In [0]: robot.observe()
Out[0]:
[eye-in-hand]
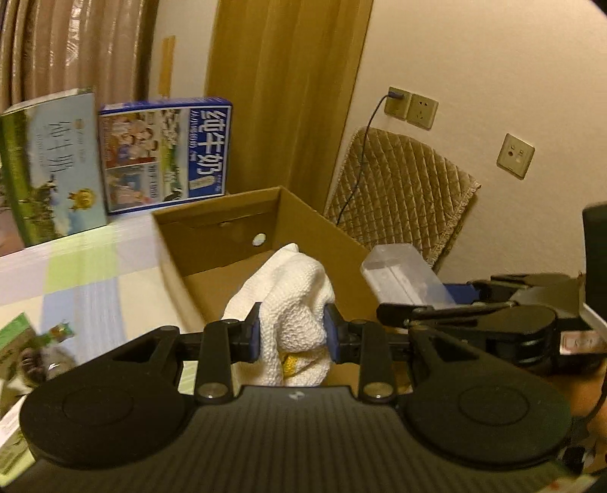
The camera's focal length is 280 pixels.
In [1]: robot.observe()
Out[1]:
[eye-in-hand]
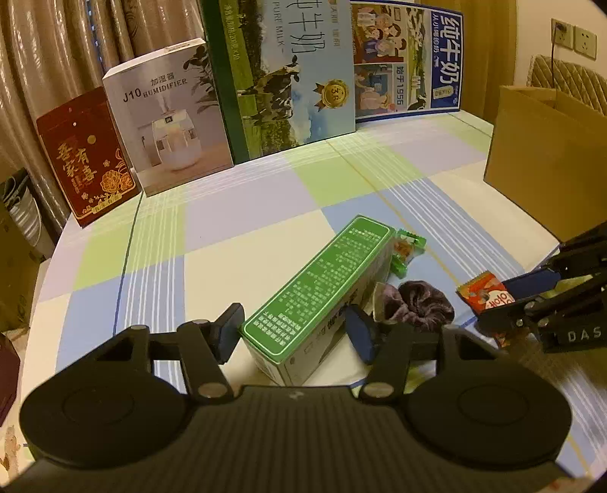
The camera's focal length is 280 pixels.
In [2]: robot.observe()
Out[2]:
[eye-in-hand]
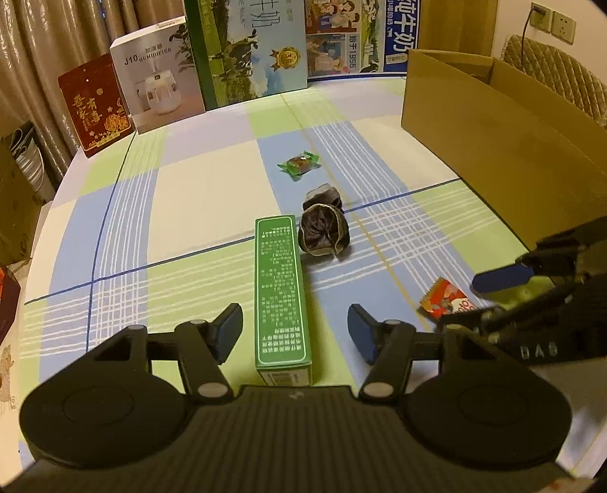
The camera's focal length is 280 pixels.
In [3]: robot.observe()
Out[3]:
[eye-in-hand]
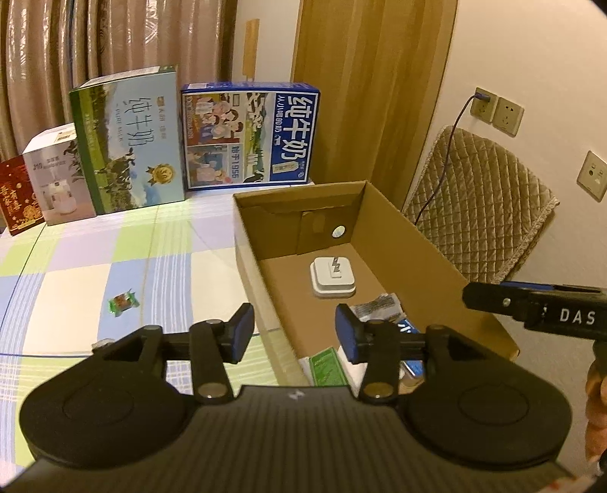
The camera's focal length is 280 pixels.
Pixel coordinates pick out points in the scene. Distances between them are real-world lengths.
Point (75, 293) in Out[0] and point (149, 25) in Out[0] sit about 1280 millimetres from each other.
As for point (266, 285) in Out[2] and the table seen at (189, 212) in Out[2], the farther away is the table seen at (189, 212) in Out[2].
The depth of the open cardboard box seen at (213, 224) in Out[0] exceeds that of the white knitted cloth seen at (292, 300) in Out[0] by 271 millimetres.
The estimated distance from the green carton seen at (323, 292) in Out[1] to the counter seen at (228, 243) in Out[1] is 148 millimetres.
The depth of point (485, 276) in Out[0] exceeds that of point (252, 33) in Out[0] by 114 millimetres.
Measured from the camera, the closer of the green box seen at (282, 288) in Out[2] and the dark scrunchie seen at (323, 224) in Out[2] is the green box.
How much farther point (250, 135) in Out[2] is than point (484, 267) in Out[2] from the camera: 167 millimetres.
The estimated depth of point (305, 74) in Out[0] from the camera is 713 millimetres.
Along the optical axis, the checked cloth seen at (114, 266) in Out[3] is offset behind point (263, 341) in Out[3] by 73 millimetres.
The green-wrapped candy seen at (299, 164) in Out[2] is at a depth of 322 millimetres.
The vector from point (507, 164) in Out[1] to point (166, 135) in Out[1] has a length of 423 millimetres.
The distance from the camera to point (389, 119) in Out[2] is 415 millimetres.
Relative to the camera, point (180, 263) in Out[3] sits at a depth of 437 millimetres.
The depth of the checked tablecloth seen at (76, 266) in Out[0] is 389 millimetres.
